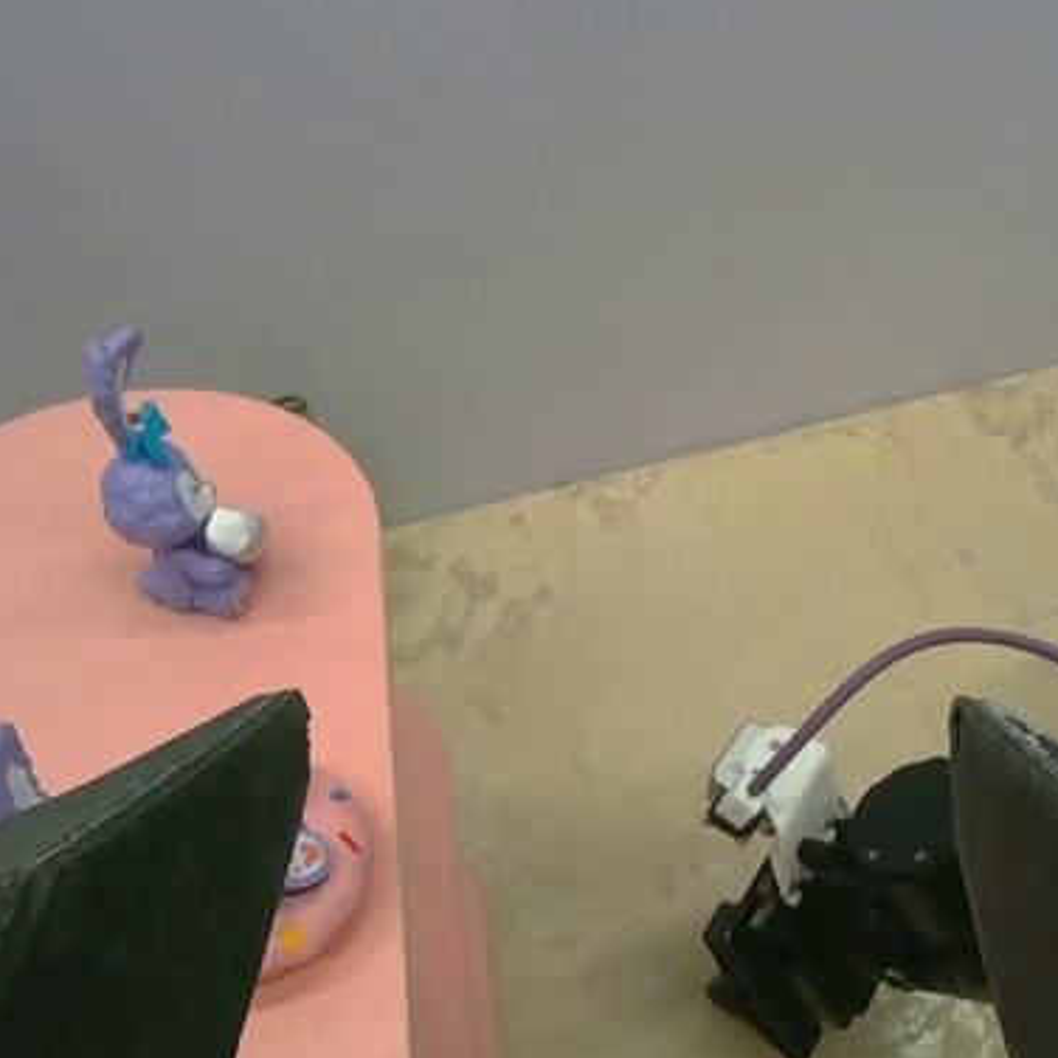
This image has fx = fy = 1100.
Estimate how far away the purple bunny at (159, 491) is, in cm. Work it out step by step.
True span ≈ 8.6 cm
Edges: (85, 378), (241, 615)
Apparent span = √((241 - 85)² + (615 - 378)²) = 284 px
Distance from the camera = focal length × true span / apparent span = 1100 × 8.6 / 284 = 33.3 cm
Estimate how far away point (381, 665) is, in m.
0.347
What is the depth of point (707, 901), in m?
0.666
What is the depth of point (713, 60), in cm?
69.0
